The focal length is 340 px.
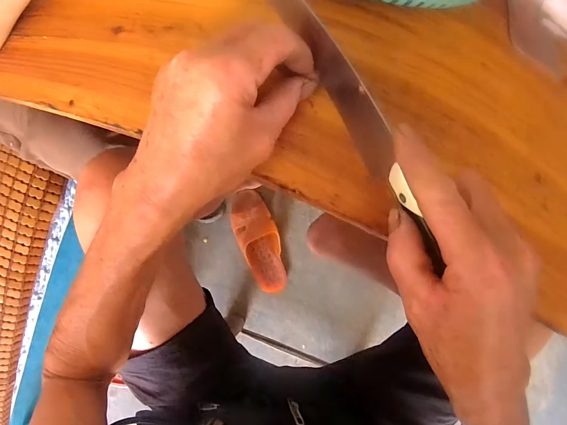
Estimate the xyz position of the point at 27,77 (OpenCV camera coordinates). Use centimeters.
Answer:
(-22.9, -13.9, 23.8)

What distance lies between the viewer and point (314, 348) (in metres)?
0.841

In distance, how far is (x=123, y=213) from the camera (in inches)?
7.30

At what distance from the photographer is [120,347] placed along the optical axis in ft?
0.817

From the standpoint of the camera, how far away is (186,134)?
16.5 cm

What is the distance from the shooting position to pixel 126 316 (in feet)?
0.771

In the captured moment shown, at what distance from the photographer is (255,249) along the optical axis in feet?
2.767

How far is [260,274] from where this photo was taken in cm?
83.8

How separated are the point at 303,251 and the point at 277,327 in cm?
20.8

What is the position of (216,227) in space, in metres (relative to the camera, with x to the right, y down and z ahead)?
(-0.172, 0.037, 0.867)

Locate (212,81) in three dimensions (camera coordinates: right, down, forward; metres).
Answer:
(-0.032, -0.063, 0.154)

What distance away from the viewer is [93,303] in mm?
209

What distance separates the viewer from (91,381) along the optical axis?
0.235 m
